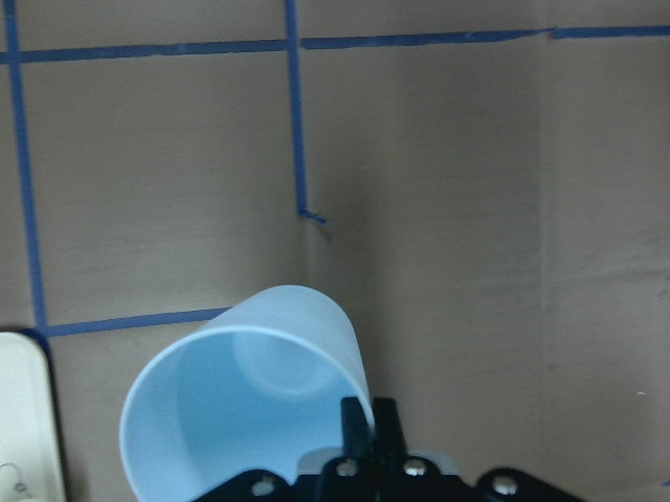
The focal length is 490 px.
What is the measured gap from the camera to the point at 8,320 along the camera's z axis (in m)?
0.437

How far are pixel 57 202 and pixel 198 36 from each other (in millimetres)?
195

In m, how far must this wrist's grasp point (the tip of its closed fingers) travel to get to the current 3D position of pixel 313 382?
0.069

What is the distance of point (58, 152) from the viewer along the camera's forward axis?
42.9 centimetres

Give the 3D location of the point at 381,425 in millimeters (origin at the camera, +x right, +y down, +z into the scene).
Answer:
(12, 49, 138)

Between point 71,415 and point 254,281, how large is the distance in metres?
0.209

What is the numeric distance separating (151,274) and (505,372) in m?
0.355

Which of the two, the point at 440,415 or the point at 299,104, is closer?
the point at 299,104

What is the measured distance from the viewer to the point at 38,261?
43.5 cm

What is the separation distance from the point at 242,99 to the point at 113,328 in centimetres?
24.1

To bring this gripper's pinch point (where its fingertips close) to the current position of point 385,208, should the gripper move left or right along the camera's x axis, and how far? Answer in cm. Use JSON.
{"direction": "right", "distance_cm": 3.3}

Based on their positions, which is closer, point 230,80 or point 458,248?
point 230,80

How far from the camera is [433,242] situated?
46.7 cm

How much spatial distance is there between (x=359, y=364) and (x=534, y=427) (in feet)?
1.298

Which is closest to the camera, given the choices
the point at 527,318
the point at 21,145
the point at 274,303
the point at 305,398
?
the point at 274,303

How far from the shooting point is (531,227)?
47.5cm

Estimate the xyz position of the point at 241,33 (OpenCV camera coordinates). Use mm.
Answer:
(-86, -197, 435)

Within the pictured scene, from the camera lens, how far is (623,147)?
47.7cm

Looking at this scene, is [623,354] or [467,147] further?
[623,354]

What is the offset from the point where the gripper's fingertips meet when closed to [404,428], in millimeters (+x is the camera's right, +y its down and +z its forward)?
(54, 116, 320)

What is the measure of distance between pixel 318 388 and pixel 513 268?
1.034ft

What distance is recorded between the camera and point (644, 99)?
0.475 m

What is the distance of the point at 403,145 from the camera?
1.498 feet

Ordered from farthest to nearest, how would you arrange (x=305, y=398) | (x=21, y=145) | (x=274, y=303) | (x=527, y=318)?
(x=527, y=318) > (x=21, y=145) > (x=305, y=398) > (x=274, y=303)

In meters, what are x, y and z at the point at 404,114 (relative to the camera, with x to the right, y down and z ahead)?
(0.063, -0.130, 0.454)

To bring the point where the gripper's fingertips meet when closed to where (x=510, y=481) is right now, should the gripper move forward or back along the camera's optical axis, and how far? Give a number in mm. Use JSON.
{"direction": "back", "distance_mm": 56}

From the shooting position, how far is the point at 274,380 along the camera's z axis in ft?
0.735
